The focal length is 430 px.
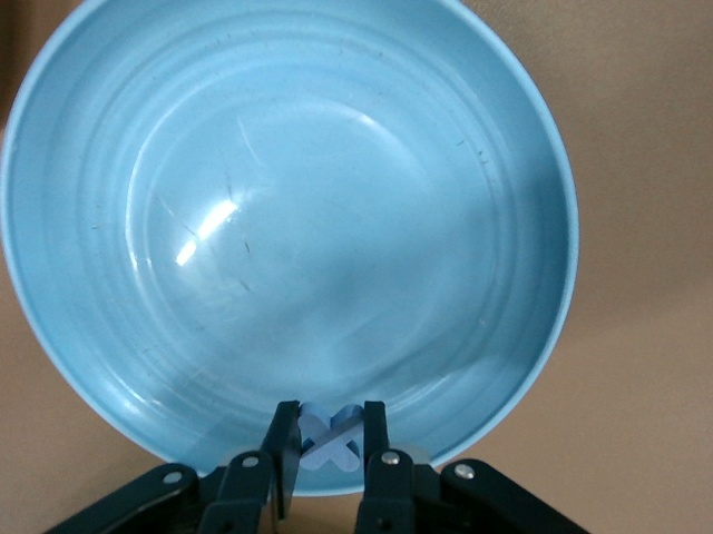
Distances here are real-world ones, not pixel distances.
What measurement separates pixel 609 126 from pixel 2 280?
260mm

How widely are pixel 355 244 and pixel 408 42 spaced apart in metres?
0.073

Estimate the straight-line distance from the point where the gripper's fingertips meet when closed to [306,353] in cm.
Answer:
3.5

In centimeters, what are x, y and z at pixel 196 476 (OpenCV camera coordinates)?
(-4.2, 5.4, 11.1)

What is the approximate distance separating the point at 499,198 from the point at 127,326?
0.158 meters

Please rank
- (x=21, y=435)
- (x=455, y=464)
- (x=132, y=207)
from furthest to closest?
(x=21, y=435), (x=132, y=207), (x=455, y=464)

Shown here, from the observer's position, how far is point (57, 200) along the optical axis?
15.8 centimetres

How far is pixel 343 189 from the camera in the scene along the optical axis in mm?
164

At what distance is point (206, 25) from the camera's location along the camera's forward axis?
13.8 centimetres

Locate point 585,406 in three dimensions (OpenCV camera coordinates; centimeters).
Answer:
(10.4, 6.3, 19.7)

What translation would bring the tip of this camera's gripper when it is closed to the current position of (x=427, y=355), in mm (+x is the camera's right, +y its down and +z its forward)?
(40, -23, 19)

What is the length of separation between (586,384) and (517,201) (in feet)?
0.321

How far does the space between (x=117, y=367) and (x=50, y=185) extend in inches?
3.01

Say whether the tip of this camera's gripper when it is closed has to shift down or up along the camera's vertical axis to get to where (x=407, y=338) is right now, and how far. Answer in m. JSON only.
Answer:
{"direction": "up", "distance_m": 0.030}

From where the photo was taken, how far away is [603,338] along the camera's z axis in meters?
0.185

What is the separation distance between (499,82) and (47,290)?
18.0 centimetres

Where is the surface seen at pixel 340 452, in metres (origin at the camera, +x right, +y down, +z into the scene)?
(-0.007, 0.066, 0.155)

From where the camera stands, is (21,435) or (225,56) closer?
(225,56)

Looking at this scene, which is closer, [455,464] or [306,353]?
[455,464]

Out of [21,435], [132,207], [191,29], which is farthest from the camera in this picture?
[21,435]

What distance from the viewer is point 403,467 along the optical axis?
11.3 cm

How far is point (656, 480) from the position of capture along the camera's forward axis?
20.8 centimetres

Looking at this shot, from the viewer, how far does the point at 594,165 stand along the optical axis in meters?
0.161

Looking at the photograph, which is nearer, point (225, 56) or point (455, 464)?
point (455, 464)

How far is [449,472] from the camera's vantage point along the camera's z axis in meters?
0.108

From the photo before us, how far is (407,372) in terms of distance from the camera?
185mm

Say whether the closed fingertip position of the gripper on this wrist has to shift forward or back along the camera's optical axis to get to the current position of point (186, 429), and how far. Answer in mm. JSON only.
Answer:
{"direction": "forward", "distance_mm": 24}
